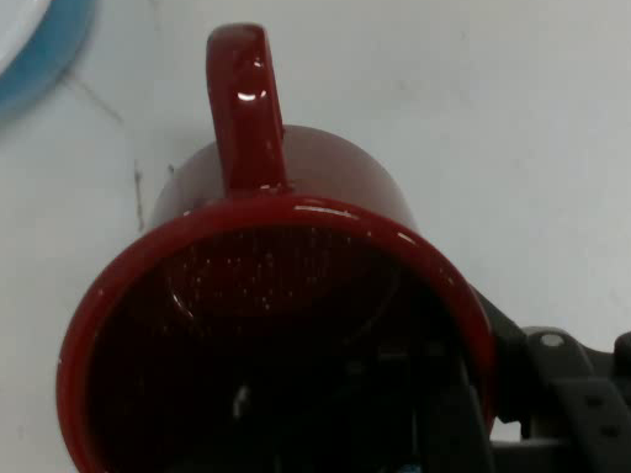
Estimate the distance from the camera to the spot at pixel x=317, y=12. (in metres) Just the number.
0.296

Distance from the spot at pixel x=317, y=12 to the spot at pixel x=598, y=254, in metres? Just the number.
0.142

Measure the spot at pixel x=627, y=255 to the spot at pixel x=503, y=246, straight line. (in metres) Just the number.
0.044

What's the as-the-crow-flies distance from the spot at pixel x=25, y=44 to the spot at pixel x=35, y=271, in metres? Just the number.
0.090

